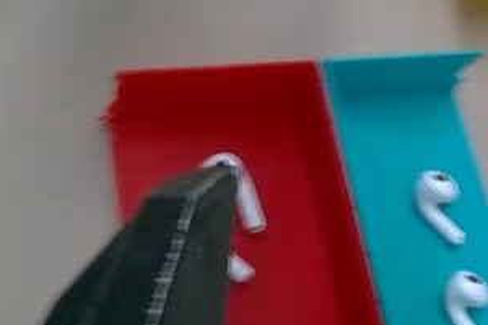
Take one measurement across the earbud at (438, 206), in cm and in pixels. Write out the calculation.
Real span ~ 2.4 cm
Edges: (434, 171), (442, 234)
Span in pixels = sqrt((442 - 434)**2 + (234 - 171)**2) = 64 px
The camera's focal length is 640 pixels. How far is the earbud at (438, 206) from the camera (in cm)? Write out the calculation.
Depth = focal length * real span / span in pixels = 640 * 2.4 / 64 = 24.0 cm
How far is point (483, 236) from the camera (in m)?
0.251
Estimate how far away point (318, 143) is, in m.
0.226
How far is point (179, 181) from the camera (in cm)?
8.6
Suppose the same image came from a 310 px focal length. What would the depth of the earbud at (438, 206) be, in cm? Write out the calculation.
Depth = focal length * real span / span in pixels = 310 * 2.4 / 64 = 11.6 cm
